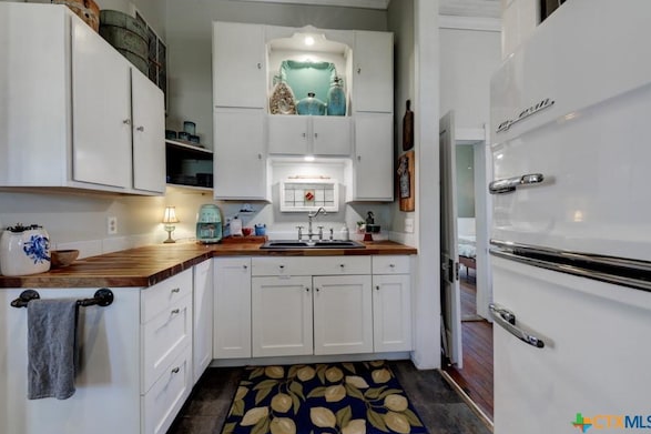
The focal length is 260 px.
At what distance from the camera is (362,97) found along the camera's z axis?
232 centimetres

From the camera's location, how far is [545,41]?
65 cm

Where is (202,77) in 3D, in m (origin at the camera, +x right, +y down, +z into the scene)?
(-1.23, -1.40, 2.54)

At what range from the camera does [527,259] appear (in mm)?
733

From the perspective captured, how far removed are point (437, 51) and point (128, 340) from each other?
2641 mm

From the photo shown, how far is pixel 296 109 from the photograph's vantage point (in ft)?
7.89

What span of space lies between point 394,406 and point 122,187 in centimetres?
211

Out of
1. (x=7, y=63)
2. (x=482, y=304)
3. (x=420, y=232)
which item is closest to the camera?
(x=7, y=63)

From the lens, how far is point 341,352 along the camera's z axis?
2.03 meters

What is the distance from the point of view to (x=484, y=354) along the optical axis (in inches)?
91.9

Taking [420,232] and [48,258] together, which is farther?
[420,232]

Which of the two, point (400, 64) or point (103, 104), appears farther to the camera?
point (400, 64)

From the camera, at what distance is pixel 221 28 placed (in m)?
2.18

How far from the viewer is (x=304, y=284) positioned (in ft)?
6.56

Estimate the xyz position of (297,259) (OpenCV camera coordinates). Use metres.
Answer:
(-0.21, 0.32, 1.99)

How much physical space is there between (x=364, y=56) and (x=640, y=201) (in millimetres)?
2323

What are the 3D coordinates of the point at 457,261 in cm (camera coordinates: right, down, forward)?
(104, 35, 212)

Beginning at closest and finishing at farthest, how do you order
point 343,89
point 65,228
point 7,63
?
point 7,63 < point 65,228 < point 343,89

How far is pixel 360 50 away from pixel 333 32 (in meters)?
0.30

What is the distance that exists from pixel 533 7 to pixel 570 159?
509 mm

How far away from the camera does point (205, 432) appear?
147 cm

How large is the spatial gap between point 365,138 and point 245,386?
2.15 metres
